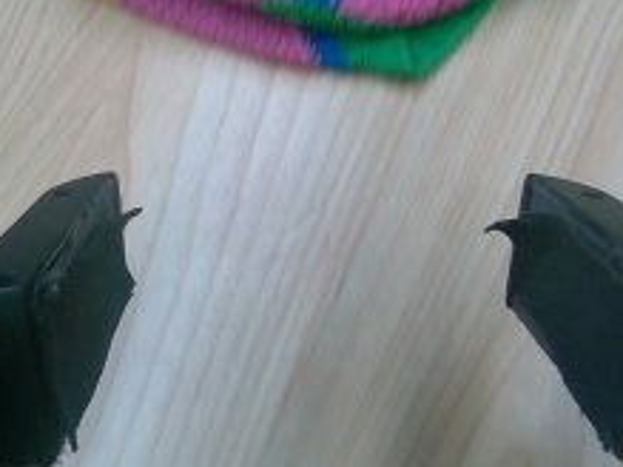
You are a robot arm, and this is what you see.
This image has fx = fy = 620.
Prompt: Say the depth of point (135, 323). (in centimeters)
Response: Roughly 15.2 cm

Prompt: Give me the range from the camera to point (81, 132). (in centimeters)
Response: Roughly 17.3 cm

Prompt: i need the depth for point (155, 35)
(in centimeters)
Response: Roughly 17.9 cm

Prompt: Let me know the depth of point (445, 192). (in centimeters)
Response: Roughly 14.9 cm

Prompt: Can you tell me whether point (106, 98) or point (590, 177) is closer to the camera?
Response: Point (590, 177)

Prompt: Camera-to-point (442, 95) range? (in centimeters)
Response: Roughly 15.7 cm

